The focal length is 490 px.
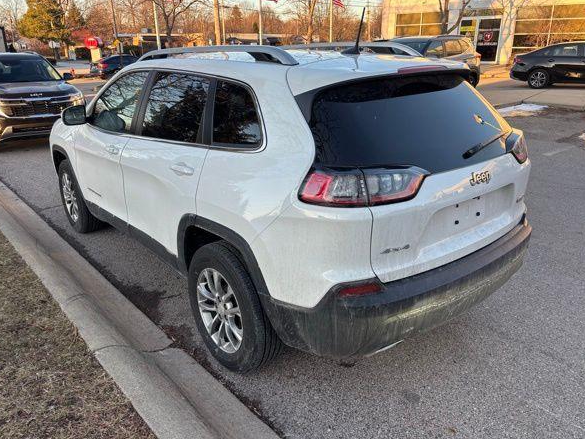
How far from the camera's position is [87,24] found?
2336 inches

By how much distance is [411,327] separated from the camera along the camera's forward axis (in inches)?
93.4

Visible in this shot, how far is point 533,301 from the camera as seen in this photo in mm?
3650

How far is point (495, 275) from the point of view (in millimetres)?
2701

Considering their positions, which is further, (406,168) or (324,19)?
(324,19)

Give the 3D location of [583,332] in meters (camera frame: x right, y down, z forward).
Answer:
(1.92, 0.75, 3.25)

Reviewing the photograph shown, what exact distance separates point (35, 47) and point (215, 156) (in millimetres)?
69300

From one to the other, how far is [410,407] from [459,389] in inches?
13.0

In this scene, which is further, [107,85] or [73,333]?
[107,85]

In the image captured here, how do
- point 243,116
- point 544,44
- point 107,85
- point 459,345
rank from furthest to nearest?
point 544,44
point 107,85
point 459,345
point 243,116

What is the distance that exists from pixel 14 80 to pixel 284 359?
375 inches

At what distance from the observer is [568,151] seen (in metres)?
8.46

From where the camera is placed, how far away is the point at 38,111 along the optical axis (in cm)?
909

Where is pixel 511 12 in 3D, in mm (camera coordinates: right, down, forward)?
(12449, -11767, 27780)

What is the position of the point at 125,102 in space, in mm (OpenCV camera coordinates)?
(-1313, -920, 3846)

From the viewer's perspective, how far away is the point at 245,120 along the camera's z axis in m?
2.64

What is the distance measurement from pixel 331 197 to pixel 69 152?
3493 mm

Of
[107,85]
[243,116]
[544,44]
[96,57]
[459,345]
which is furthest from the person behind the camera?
[96,57]

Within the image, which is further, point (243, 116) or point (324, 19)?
point (324, 19)

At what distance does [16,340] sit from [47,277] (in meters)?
0.85

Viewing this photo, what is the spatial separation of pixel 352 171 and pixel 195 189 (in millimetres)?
1049

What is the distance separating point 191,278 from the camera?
3079mm

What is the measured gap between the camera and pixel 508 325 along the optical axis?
3356 millimetres
